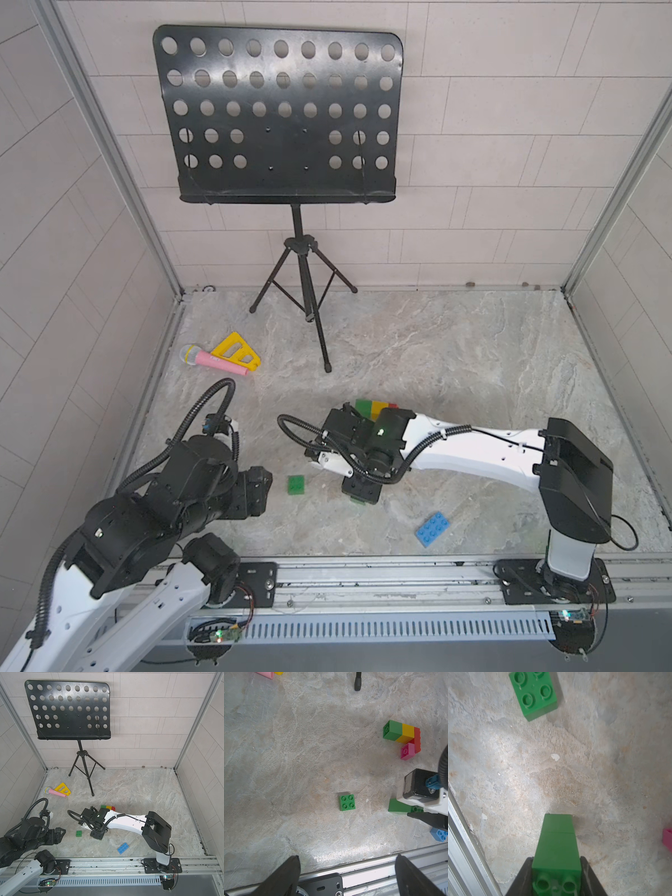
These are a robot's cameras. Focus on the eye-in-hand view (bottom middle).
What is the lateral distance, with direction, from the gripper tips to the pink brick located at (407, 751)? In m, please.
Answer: 0.159 m to the right
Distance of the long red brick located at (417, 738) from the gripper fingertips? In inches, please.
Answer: 13.9 in
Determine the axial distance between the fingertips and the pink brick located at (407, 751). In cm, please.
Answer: 27.5 cm
